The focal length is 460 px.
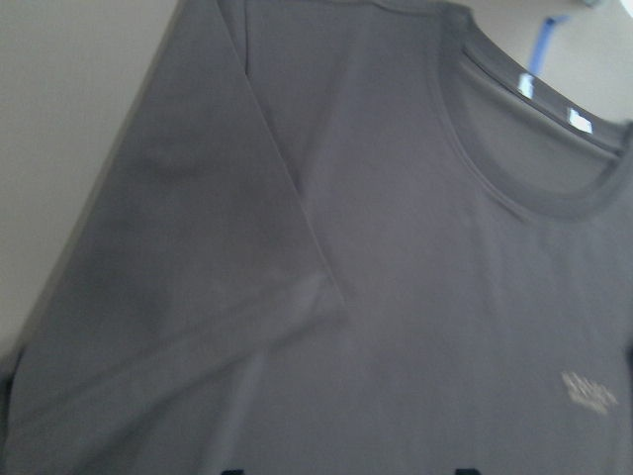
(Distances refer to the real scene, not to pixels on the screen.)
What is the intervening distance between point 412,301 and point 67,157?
19.7cm

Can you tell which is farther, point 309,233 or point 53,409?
point 309,233

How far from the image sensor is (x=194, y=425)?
0.221 meters

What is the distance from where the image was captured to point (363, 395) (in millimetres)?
256

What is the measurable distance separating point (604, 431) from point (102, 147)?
1.210ft

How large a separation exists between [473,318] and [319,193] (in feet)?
0.414

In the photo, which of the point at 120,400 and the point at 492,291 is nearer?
the point at 120,400

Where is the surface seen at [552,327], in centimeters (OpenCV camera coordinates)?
(16.0, 5.9, 31.3)

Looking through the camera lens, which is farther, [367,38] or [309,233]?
[367,38]

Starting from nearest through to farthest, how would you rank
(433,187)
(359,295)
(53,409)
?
(53,409), (359,295), (433,187)

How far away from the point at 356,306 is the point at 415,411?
0.072 metres

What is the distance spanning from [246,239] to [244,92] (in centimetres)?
7.9

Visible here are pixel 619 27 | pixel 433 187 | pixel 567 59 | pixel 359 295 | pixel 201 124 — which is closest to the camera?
pixel 201 124

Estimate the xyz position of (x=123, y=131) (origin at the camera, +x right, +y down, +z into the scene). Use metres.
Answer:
(-0.093, -0.053, 0.222)

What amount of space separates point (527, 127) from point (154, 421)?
0.296 metres

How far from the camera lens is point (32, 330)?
0.200 meters

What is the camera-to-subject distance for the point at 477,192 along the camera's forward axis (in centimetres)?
29.9

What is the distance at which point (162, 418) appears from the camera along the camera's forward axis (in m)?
0.216

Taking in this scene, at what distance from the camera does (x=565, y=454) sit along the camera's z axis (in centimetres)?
30.7

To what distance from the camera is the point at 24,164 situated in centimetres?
20.5

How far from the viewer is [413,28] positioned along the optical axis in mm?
292

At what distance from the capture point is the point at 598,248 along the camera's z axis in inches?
13.26

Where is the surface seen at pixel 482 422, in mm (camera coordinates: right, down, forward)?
(102, 112, 284)
